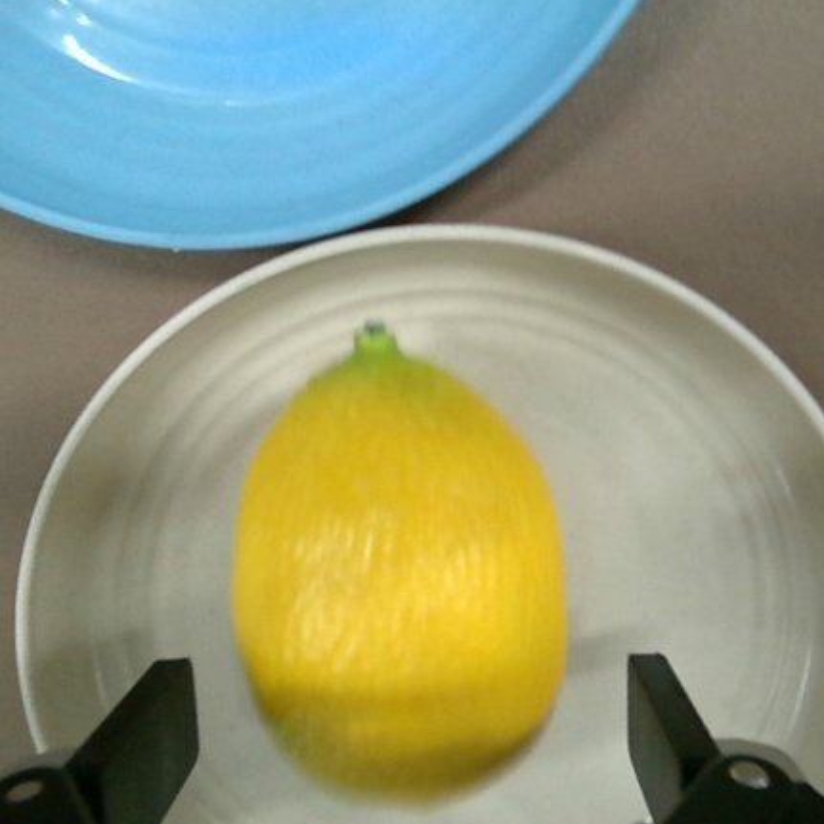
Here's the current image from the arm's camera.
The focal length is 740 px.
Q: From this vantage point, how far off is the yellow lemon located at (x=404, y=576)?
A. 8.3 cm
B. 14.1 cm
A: B.
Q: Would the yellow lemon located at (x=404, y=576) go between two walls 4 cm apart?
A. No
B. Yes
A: A.
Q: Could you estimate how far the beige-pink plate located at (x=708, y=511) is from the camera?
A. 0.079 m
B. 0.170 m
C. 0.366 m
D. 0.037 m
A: B.
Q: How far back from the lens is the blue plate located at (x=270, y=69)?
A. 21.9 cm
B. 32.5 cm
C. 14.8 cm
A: C.
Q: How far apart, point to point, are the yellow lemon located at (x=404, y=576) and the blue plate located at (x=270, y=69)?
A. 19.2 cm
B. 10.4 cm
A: B.
